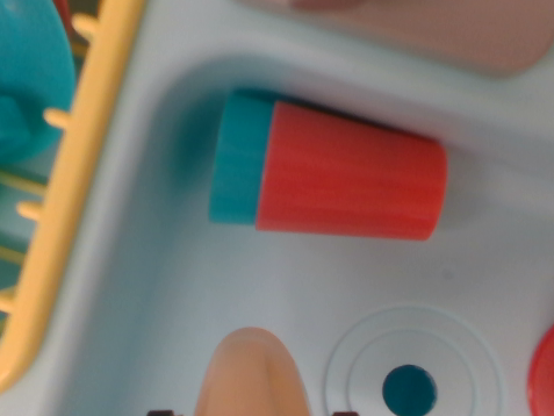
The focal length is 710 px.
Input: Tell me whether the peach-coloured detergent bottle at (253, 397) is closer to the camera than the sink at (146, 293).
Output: Yes.
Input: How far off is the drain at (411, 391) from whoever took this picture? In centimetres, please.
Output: 24 cm.
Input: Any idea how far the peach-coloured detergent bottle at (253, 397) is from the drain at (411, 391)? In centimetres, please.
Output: 11 cm.
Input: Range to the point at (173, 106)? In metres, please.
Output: 0.20 m.
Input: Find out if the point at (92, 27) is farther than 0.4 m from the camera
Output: No.
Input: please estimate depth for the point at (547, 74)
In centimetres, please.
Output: 18 cm.
